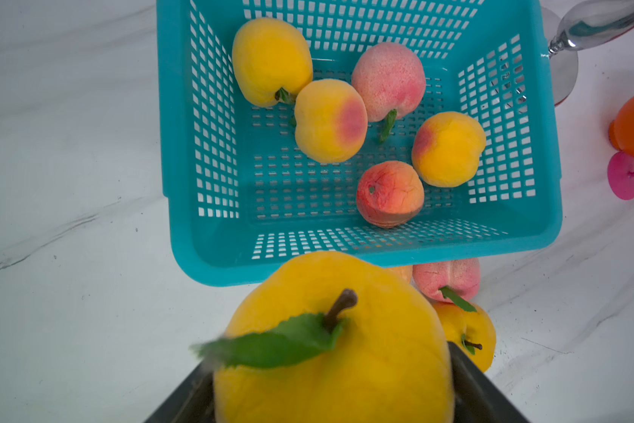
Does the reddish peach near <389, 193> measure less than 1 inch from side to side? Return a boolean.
false
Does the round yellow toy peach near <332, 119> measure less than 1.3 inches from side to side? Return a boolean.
false
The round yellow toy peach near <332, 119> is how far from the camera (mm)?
Roughly 235 millimeters.
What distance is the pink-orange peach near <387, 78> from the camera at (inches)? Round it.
Looks like 10 inches.
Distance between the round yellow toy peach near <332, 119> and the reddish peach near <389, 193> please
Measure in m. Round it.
It's about 0.09 meters.
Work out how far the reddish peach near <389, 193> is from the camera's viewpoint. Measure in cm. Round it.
The reddish peach near <389, 193> sits about 25 centimeters away.
